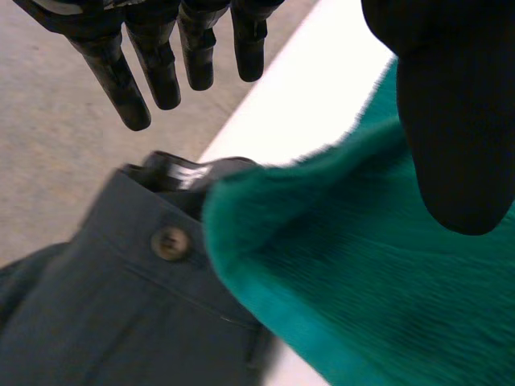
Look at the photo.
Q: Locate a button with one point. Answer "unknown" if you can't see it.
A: x=170, y=242
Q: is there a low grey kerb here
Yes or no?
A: no
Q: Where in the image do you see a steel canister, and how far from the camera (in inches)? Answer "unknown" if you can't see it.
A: unknown
